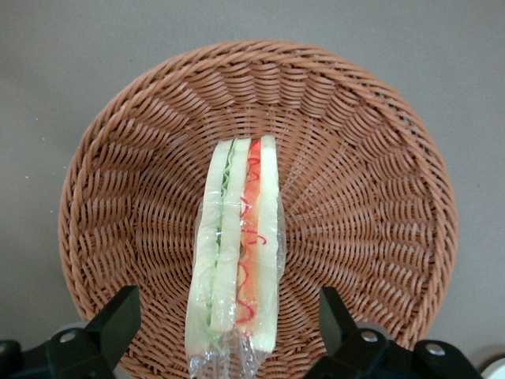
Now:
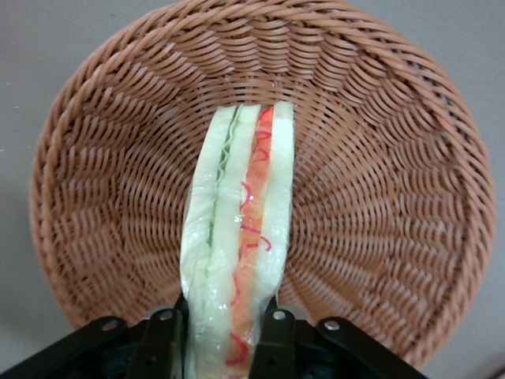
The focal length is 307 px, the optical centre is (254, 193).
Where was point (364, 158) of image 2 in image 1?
[347, 172]
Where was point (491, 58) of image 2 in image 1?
[443, 89]
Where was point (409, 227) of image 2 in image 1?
[389, 231]
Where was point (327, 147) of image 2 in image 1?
[315, 164]
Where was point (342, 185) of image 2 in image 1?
[329, 196]
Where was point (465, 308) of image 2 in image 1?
[441, 295]
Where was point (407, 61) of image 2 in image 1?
[375, 93]
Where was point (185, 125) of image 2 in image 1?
[193, 150]
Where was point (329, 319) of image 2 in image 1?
on the gripper
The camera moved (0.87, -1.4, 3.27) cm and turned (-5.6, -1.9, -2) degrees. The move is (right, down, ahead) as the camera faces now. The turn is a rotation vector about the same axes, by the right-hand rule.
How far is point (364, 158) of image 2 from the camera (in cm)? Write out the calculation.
Match in image 1: (347, 172)
Lens distortion: small
Corrected for the turn = (347, 172) rotated by (5.6, 1.9, 2) degrees = (361, 145)
Disparity in y = 145 - 158 = -13 px
Pixels from centre = 145 - 193 = -48 px
Depth = (focal length * move down - pixels from centre * move ahead) / disparity = (307 * (-1.4) - (-48) * 3.27) / (-13) = (-429.8 - (-156.96)) / (-13) = -272.84 / (-13) = 21.0 cm
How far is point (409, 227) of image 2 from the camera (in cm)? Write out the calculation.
Match in image 1: (389, 231)
Lens distortion: small
Corrected for the turn = (389, 231) rotated by (5.6, 1.9, 2) degrees = (399, 206)
Disparity in y = 206 - 227 = -21 px
Pixels from centre = 206 - 193 = 13 px
Depth = (focal length * move down - pixels from centre * move ahead) / disparity = (307 * (-1.4) - 13 * 3.27) / (-21) = (-429.8 - 42.51) / (-21) = -472.31 / (-21) = 22.5 cm
